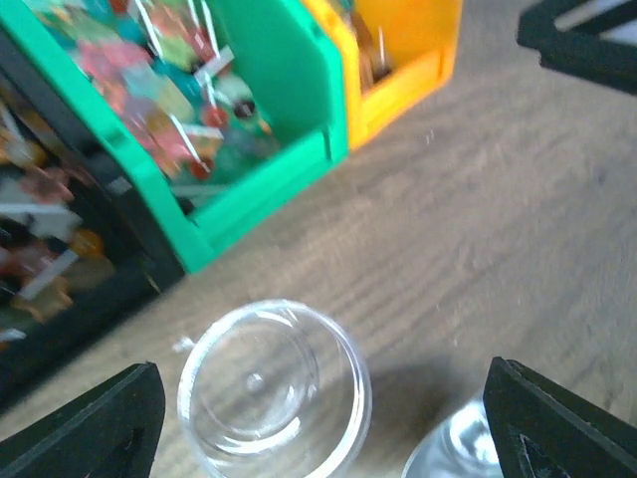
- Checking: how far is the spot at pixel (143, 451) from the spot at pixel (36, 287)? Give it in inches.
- 5.4 inches
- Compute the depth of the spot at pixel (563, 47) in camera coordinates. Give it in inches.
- 6.5 inches
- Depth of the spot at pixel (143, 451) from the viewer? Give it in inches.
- 3.3 inches
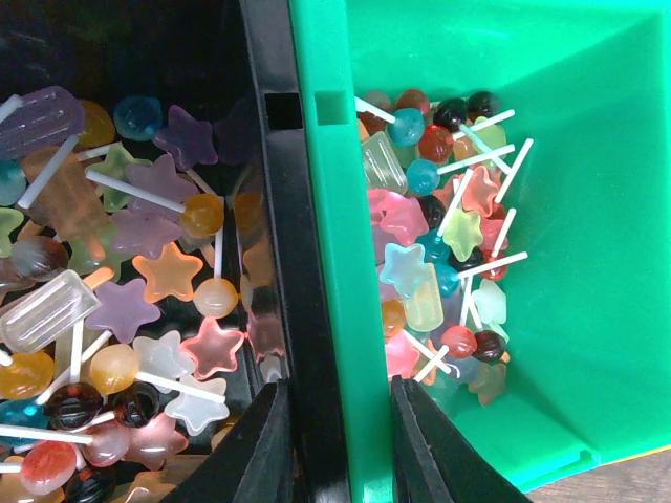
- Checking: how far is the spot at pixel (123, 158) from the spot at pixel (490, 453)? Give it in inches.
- 6.8 inches
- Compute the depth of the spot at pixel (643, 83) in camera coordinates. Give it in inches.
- 5.3 inches
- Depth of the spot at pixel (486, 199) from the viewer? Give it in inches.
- 6.8 inches
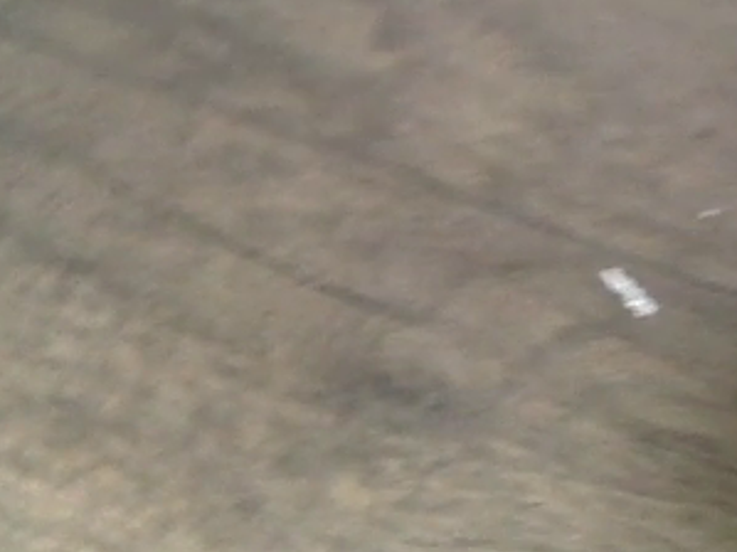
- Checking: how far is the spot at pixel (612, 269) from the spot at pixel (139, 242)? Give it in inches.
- 4.5 inches
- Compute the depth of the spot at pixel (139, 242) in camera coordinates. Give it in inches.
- 9.1 inches
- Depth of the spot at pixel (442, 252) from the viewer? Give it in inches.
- 9.2 inches
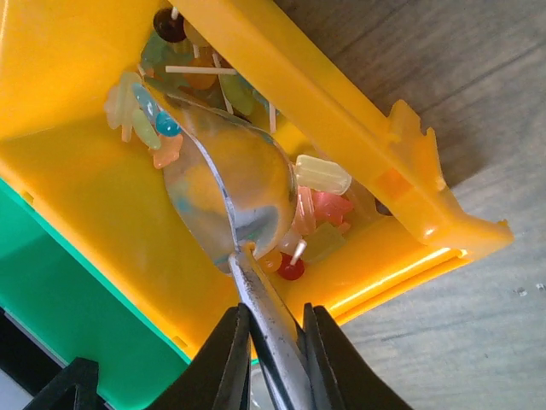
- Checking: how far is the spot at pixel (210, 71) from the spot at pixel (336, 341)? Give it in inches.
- 5.0 inches
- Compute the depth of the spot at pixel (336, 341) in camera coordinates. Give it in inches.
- 2.7 inches
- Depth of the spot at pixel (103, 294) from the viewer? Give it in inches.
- 9.2 inches
